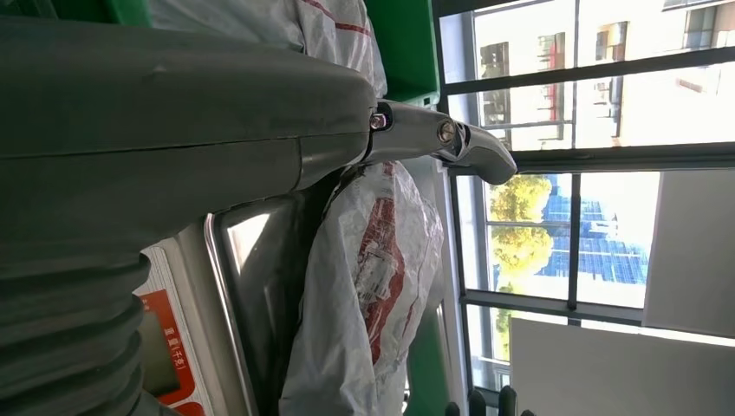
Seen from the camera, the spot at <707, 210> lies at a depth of 228 centimeters.
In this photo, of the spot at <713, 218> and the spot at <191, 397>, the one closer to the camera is the spot at <191, 397>.
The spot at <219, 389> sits 22 centimeters from the camera.
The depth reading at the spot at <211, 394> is 21 centimeters.
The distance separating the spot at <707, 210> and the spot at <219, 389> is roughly 300 centimeters.
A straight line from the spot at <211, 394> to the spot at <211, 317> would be 5 centimeters long.
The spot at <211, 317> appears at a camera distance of 21 centimeters.
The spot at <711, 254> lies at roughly 232 centimeters from the camera.
